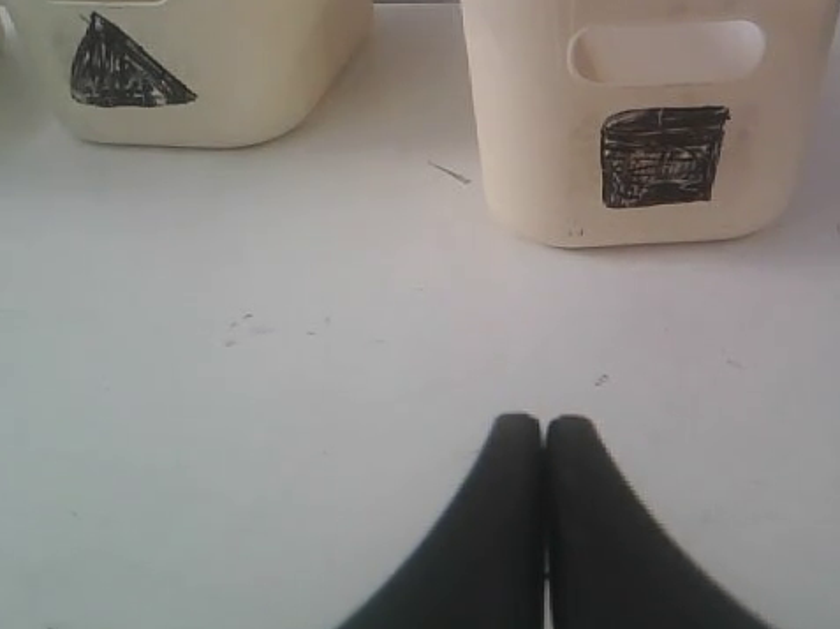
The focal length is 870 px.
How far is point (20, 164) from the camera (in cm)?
53.9
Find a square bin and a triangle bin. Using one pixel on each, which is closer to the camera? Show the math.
Square bin: at (657, 155), depth ≈ 40.6 cm
Triangle bin: at (182, 14), depth ≈ 47.9 cm
Depths: 40.6 < 47.9
Answer: square bin
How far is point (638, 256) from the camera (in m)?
0.447
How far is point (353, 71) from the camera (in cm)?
64.4
